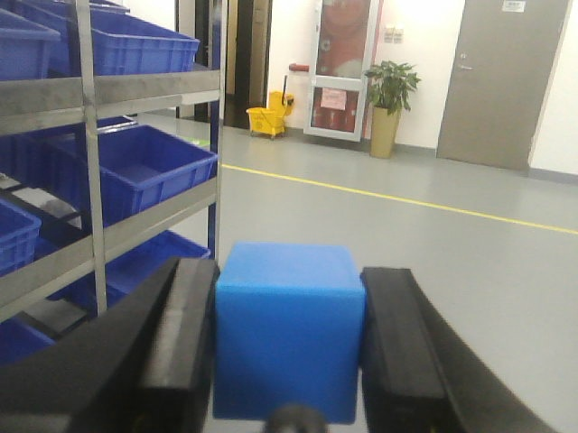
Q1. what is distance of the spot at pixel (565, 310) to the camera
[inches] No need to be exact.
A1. about 80 inches

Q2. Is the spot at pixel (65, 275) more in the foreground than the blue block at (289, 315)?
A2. no

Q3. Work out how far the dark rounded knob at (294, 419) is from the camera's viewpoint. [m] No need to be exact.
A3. about 0.08 metres

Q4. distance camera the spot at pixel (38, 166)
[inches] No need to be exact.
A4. about 55 inches

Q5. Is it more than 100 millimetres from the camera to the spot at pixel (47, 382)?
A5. no

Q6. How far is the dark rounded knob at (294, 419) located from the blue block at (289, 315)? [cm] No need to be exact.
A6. about 2 centimetres

